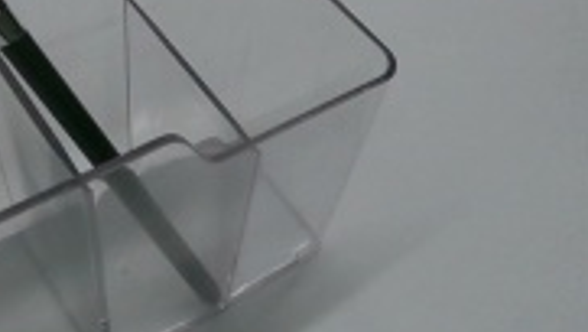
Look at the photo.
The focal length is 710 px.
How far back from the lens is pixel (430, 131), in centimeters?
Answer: Maybe 28.5cm.
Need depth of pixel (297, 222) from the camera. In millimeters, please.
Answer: Close to 210mm.
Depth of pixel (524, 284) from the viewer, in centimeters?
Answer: About 24.8cm from the camera.
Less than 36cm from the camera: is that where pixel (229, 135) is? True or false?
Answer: True
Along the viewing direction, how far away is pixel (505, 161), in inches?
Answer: That's 11.1in.
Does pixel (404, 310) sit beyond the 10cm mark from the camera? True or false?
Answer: True
